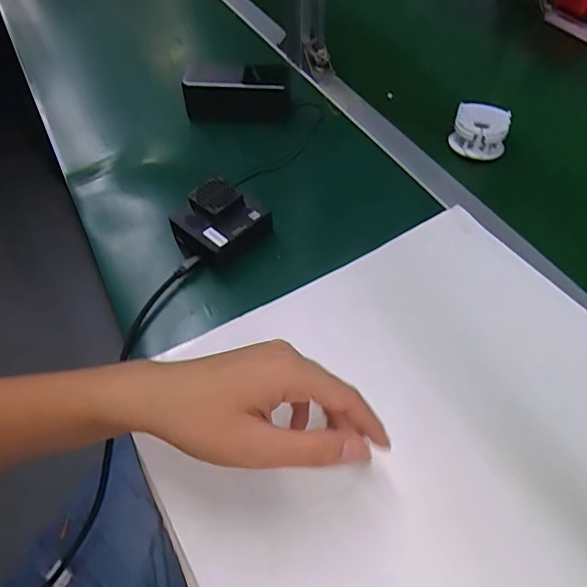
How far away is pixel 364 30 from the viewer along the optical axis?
107.8 cm

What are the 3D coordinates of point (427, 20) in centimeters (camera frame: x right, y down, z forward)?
(28.1, -57.5, 101.9)

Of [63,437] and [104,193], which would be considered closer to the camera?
[63,437]

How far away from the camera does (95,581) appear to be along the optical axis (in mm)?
414

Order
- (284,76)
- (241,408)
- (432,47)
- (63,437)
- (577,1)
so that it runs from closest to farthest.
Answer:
1. (241,408)
2. (63,437)
3. (284,76)
4. (577,1)
5. (432,47)

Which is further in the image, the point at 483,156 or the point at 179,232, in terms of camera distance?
the point at 483,156

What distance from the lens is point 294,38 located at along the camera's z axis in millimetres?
677

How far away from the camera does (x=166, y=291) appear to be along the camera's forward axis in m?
0.45

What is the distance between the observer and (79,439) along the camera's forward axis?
0.31 metres

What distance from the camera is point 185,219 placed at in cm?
46.2

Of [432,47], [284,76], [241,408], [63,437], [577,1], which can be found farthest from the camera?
[432,47]

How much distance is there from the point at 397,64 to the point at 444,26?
0.386ft

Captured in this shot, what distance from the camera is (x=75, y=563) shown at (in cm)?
41.1

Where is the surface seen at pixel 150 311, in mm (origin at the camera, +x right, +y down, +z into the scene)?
(-130, 17, 441)

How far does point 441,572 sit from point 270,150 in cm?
45.4

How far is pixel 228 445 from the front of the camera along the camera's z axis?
269 mm

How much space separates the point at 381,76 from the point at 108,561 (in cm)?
106.4

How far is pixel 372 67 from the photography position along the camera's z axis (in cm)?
110.7

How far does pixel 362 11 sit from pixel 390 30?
2.93 inches

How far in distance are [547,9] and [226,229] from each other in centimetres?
73.1

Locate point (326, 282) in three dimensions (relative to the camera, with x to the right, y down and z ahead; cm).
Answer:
(3.2, -1.0, 45.8)

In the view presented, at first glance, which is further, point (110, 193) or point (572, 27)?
point (572, 27)

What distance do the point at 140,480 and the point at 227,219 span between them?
0.25 metres
